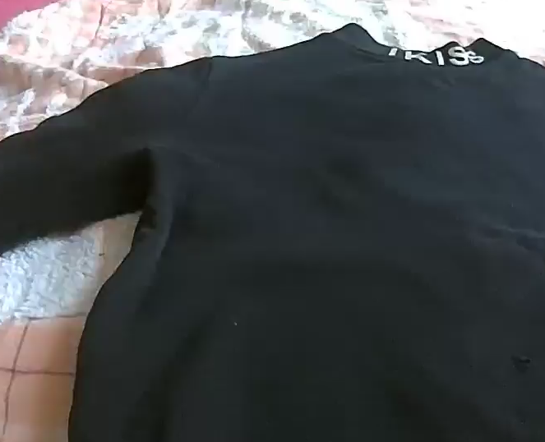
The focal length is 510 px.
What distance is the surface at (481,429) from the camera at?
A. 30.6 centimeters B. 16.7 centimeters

B

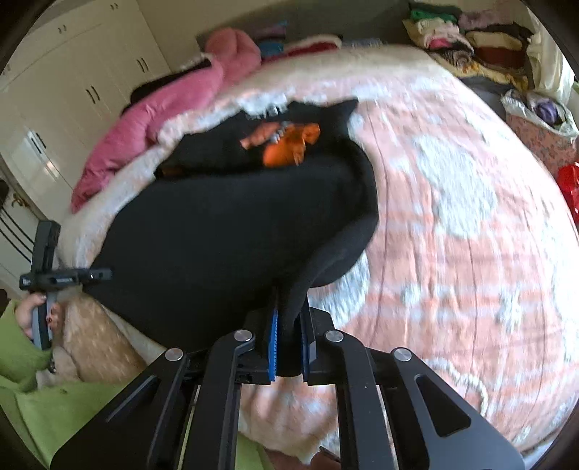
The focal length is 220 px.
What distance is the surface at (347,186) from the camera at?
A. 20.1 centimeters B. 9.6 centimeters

A

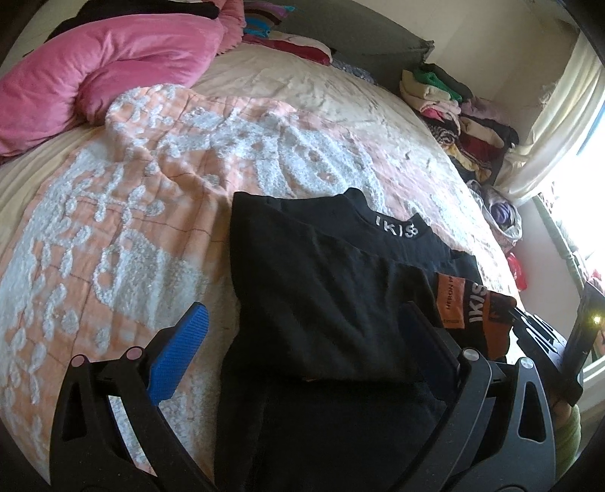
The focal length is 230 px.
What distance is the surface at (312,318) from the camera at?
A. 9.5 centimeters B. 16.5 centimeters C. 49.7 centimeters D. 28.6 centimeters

B

